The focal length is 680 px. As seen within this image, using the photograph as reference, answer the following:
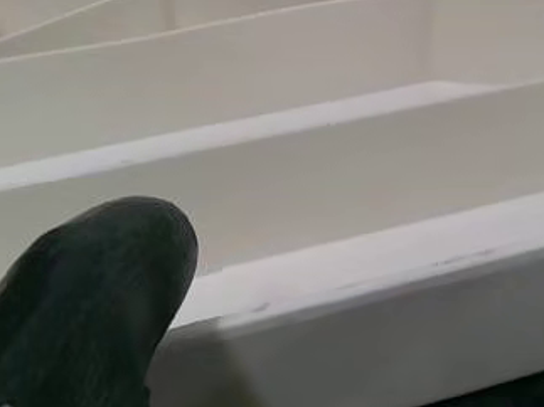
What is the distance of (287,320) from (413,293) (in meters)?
0.023

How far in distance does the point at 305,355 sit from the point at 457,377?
3.2 centimetres

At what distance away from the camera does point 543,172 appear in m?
0.134

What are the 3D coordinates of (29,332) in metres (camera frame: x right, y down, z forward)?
(-0.022, 0.012, 0.066)

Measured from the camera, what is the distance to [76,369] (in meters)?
0.070

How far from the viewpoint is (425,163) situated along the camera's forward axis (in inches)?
5.22

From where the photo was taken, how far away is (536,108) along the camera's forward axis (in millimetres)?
134

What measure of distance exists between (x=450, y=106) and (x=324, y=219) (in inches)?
1.37

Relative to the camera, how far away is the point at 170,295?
9.4cm

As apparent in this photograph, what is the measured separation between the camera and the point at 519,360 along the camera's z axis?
127mm

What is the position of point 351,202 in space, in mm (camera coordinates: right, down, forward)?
(15, 0, 128)

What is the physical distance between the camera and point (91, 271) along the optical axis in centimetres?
7.5

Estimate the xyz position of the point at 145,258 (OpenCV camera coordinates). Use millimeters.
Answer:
(-15, 7, 87)

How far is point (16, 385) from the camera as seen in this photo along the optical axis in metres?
0.065

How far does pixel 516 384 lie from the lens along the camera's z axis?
14.4 centimetres
